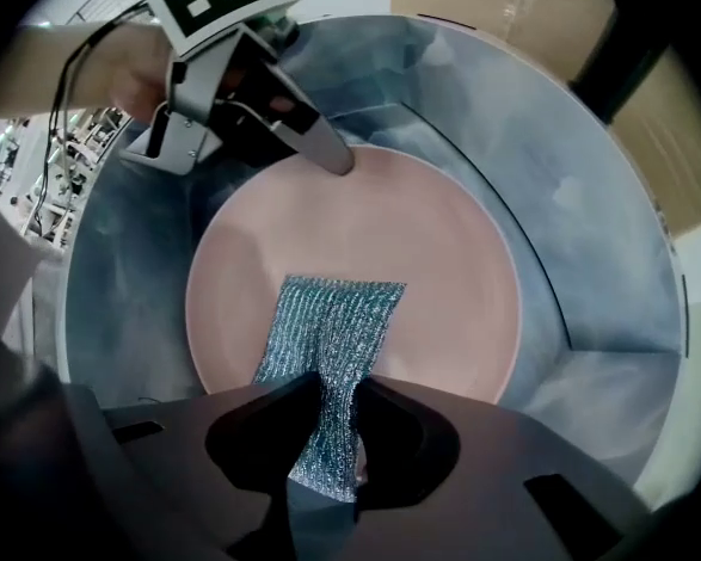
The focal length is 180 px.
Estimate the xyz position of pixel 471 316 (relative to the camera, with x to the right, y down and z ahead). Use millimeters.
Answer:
(93, 28, 124)

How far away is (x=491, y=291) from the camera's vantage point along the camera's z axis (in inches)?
4.73

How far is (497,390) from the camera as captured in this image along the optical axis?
0.098m

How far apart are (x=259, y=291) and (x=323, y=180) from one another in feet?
0.357

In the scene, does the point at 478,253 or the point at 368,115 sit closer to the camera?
the point at 478,253

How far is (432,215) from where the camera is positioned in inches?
5.43

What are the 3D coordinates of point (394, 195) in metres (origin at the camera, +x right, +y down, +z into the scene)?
(0.038, -0.072, 0.144)

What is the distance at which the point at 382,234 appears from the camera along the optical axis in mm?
146

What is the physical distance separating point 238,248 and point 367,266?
0.110 m

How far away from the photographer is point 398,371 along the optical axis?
0.123 metres

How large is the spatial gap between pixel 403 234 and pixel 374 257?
0.101 feet

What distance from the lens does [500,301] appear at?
0.115 m

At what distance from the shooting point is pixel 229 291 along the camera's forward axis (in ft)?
0.432

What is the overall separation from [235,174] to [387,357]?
245 millimetres

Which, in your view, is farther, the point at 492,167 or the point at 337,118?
the point at 337,118

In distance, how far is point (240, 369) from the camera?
118 millimetres

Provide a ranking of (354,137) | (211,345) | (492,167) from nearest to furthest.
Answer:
(211,345)
(492,167)
(354,137)

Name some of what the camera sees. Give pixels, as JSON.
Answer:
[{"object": "silvery mesh scrubber", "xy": [336, 325]}]
